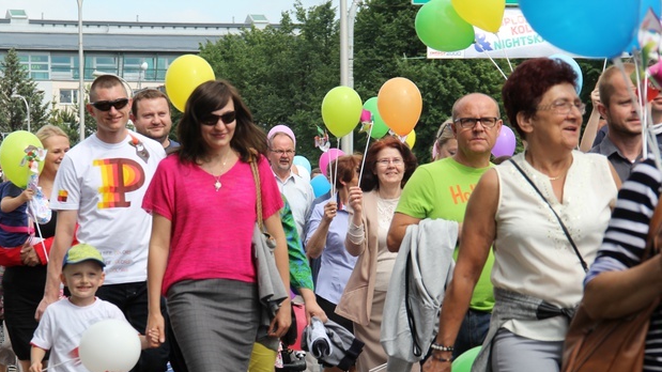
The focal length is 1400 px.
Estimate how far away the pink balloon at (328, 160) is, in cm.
1452.3
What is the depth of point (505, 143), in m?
10.13
